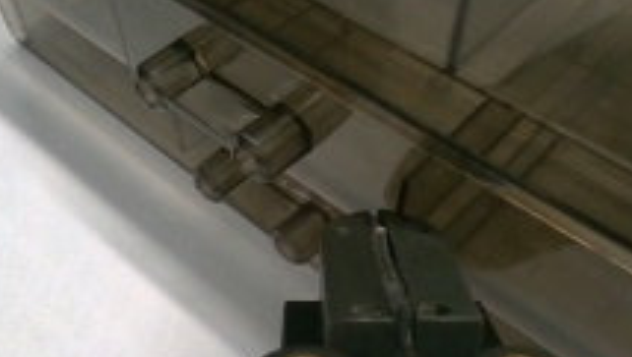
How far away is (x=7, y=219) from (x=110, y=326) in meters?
0.04

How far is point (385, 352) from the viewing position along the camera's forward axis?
7.3 centimetres

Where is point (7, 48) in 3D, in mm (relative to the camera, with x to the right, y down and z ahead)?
(-98, -41, 207)

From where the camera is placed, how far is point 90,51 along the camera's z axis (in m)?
0.18

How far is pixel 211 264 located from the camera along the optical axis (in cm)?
15.5

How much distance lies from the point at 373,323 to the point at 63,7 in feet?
0.40

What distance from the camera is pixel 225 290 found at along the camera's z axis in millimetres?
150

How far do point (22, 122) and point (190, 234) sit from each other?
66 mm

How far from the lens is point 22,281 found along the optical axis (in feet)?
0.50

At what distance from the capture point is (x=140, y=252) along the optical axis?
15.7 centimetres

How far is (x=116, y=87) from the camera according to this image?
0.18m

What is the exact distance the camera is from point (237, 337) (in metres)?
0.14

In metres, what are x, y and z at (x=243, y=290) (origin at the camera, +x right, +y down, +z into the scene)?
(-0.017, 0.026, 0.150)

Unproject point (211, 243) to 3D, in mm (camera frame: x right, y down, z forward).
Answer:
(-26, 16, 158)

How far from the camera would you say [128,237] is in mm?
160
